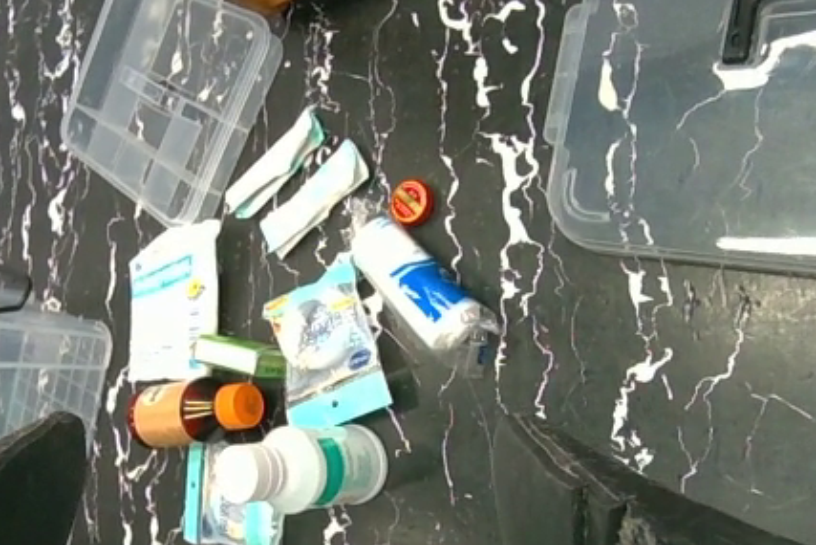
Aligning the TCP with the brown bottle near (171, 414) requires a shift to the left.
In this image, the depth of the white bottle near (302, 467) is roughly 38.0 cm.
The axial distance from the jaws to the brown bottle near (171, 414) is 19.2 cm.
